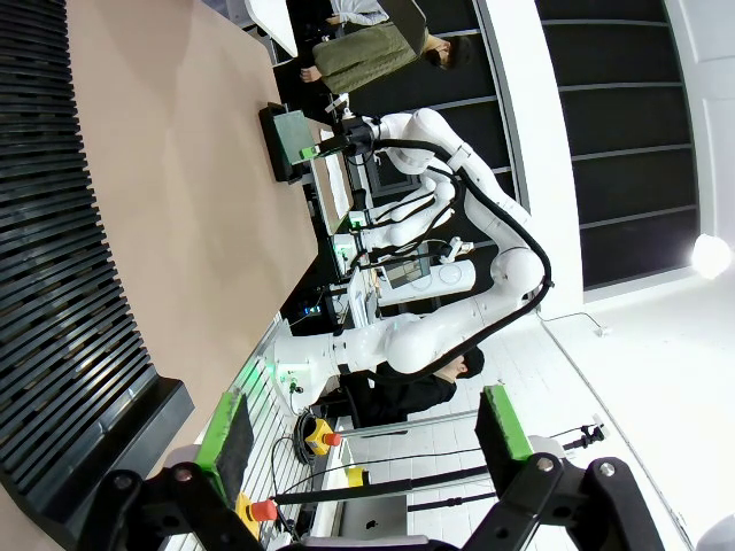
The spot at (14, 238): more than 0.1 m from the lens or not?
Yes.

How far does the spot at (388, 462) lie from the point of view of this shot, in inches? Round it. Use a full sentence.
The distance between the lens and the spot at (388, 462) is 128 in.

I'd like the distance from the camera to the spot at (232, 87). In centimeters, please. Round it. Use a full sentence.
Looking through the camera, the spot at (232, 87) is about 69 cm away.

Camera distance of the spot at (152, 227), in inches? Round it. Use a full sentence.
In camera coordinates, the spot at (152, 227) has a depth of 16 in.

